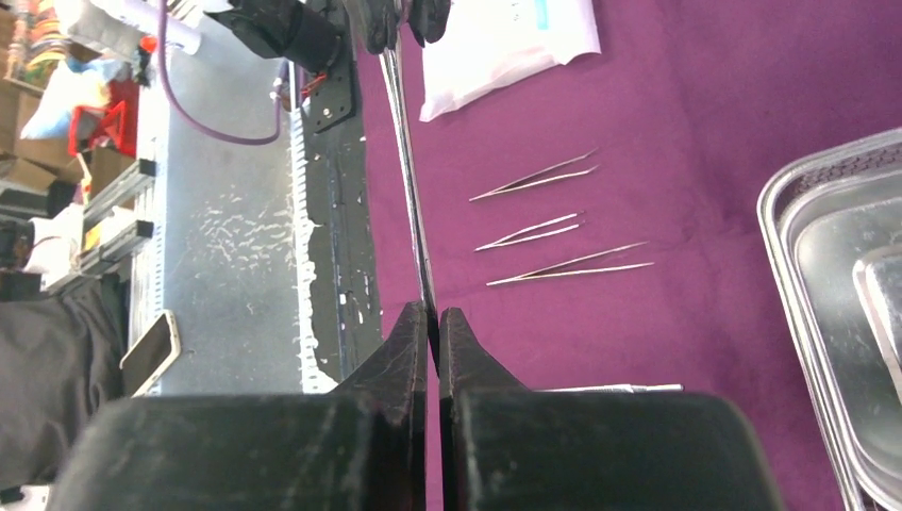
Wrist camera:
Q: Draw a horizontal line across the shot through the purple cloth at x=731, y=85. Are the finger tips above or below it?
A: below
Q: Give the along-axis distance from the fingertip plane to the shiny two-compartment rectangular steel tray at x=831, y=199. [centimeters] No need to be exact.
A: 10 centimeters
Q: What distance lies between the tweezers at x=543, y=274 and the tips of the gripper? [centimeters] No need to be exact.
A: 23 centimeters
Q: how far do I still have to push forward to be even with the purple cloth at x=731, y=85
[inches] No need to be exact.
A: 8 inches
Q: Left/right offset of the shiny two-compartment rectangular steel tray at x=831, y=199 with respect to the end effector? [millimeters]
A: 212 millimeters to the right
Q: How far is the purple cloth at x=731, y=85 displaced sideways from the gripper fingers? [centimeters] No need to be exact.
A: 20 centimeters to the right
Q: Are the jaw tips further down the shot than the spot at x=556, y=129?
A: yes
